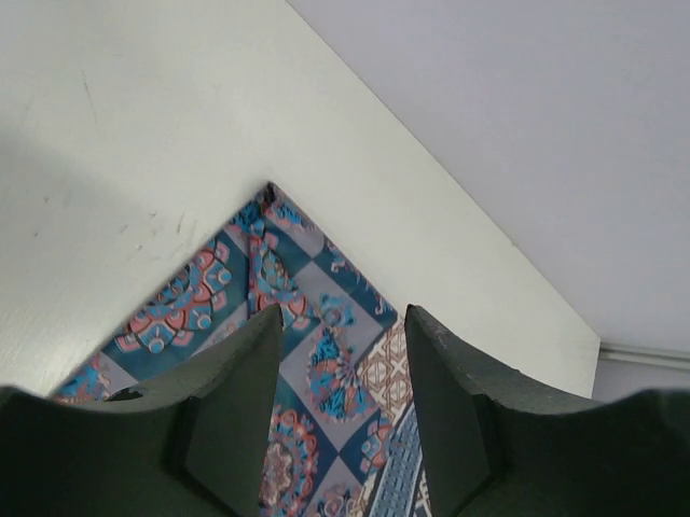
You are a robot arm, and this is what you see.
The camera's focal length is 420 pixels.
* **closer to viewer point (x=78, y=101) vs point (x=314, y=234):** Point (x=78, y=101)
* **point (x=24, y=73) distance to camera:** 0.249 metres
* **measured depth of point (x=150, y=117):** 0.292 metres
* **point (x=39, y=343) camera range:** 0.252 metres
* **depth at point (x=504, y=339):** 0.599 metres
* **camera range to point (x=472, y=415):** 0.069 metres
